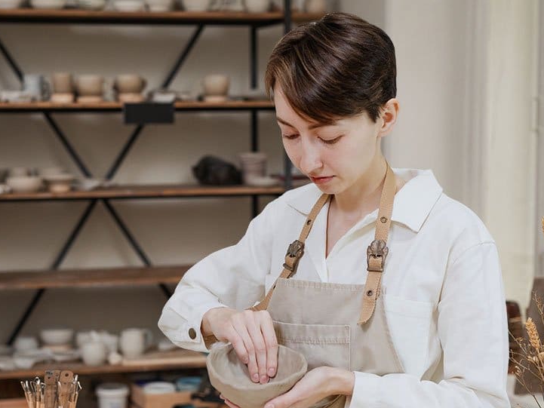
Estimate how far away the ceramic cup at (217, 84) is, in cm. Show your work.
Opposite edges: (202, 83), (229, 83)
Physical size ≈ 12.4 cm
Size in the image = 229 − 202 = 27 px
Focal length ≈ 940 px
Distance = focal length × physical size / size in the image = 940 × 12.4 / 27 = 431.7 cm
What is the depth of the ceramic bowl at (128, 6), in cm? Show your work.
Opposite edges: (112, 5), (145, 5)
Physical size ≈ 14.3 cm
Size in the image = 145 − 112 = 33 px
Distance = focal length × physical size / size in the image = 940 × 14.3 / 33 = 407.3 cm
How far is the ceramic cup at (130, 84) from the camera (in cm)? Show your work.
Opposite edges: (113, 83), (146, 83)
Physical size ≈ 14.4 cm
Size in the image = 146 − 113 = 33 px
Distance = focal length × physical size / size in the image = 940 × 14.4 / 33 = 410.2 cm
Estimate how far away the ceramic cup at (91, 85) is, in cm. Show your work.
Opposite edges: (74, 85), (104, 85)
Physical size ≈ 12.8 cm
Size in the image = 104 − 74 = 30 px
Distance = focal length × physical size / size in the image = 940 × 12.8 / 30 = 401.1 cm
